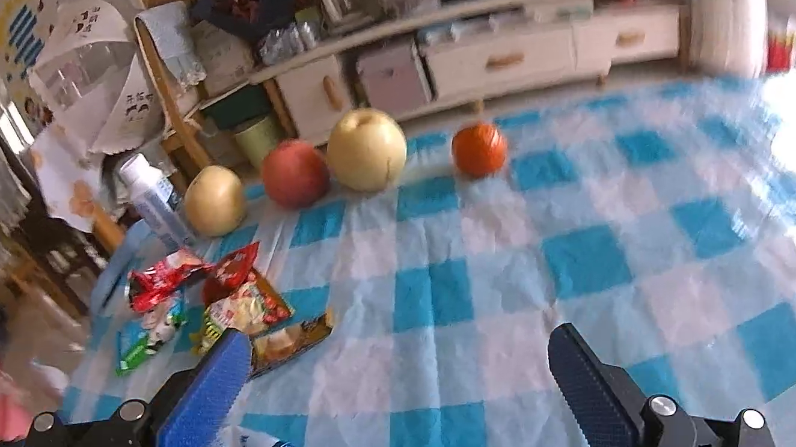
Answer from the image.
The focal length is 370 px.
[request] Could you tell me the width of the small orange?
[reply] 52 mm
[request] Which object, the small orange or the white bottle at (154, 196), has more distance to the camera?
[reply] the white bottle
